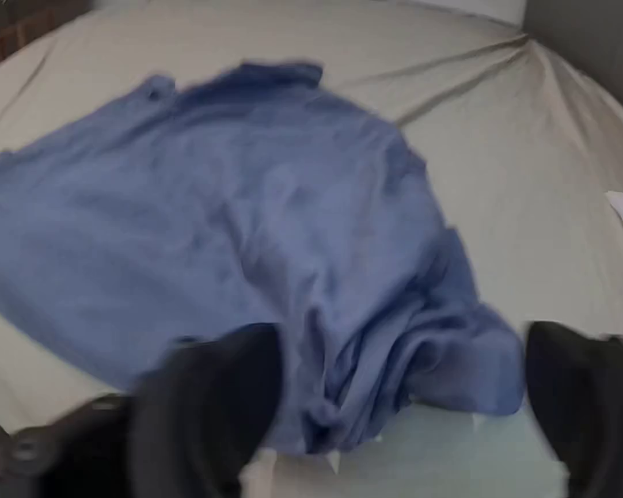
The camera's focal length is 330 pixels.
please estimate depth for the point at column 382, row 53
roughly 48.8 centimetres

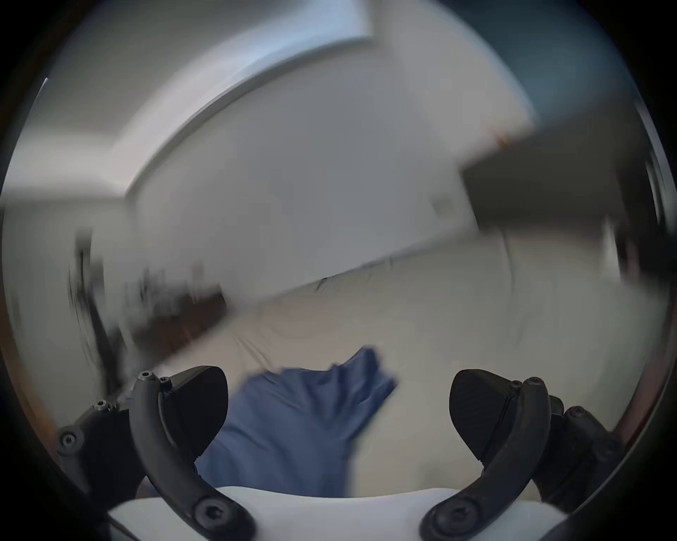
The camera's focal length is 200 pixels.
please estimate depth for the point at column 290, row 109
roughly 124.5 centimetres

